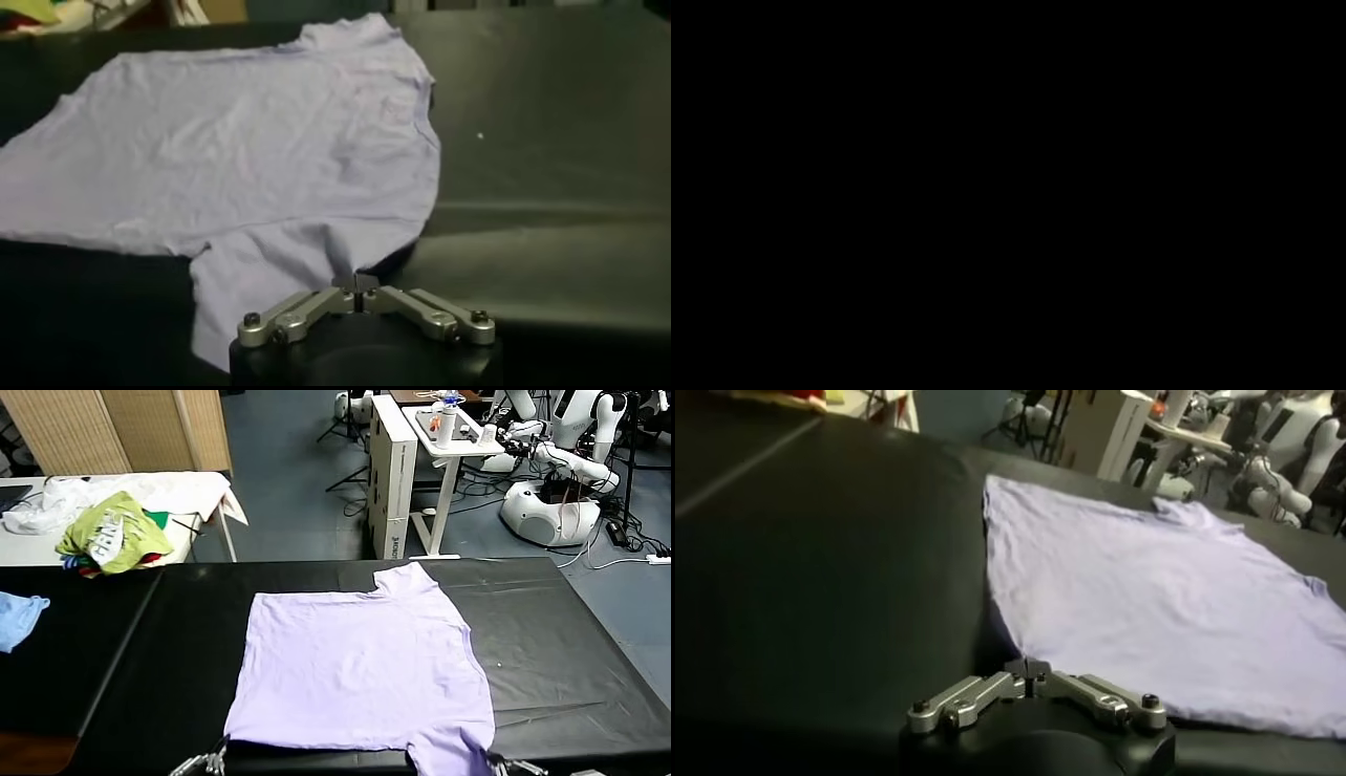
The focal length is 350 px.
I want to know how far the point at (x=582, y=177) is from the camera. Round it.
33 centimeters.

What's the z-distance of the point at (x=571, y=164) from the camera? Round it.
34 centimeters.

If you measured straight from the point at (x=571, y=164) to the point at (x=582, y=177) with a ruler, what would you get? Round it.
2 centimeters.

